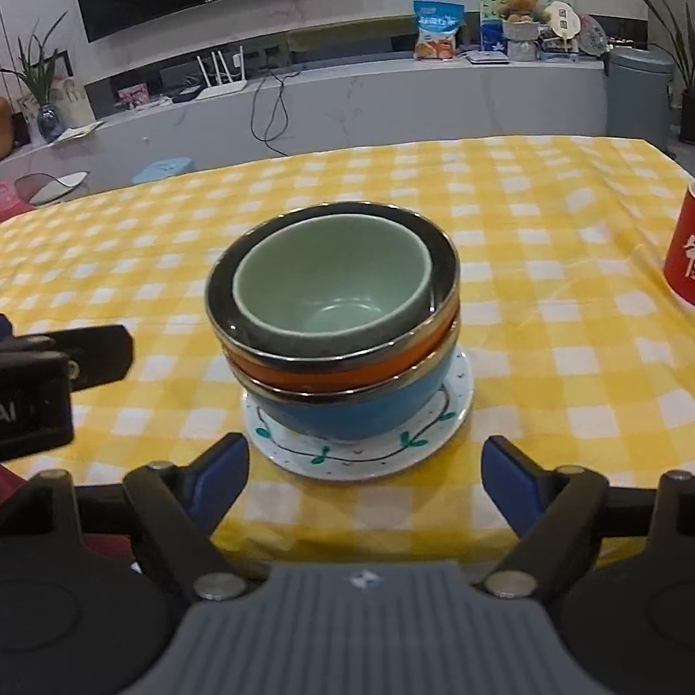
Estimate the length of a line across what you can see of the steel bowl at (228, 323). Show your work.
Physical span ≈ 12.4 cm
Edges: (212, 325), (455, 250)
Span in pixels = √((455 - 212)² + (325 - 250)²) = 254 px
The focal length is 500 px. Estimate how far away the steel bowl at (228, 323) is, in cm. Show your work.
Depth = focal length · physical span / span in pixels = 500 · 12.4 / 254 = 24.4 cm
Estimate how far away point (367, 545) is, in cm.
25.0
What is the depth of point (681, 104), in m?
1.64
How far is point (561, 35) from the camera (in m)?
1.58
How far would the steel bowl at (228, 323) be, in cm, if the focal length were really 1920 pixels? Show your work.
Depth = focal length · physical span / span in pixels = 1920 · 12.4 / 254 = 93.7 cm
